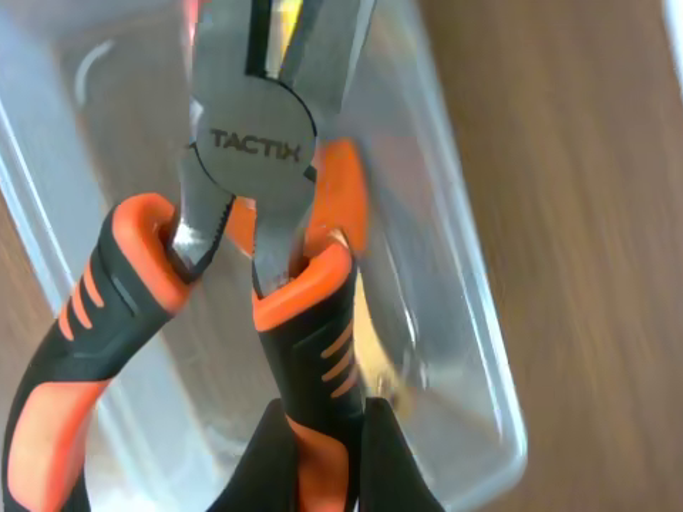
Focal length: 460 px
measured depth of the pliers at (x=249, y=150) = 6.9 cm.
the spot at pixel (x=409, y=105) depth = 31.8 cm.
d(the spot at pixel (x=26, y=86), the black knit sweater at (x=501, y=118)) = Black knit sweater not visible.
sensor-to-spot at pixel (x=582, y=320) distance = 37.0 cm.
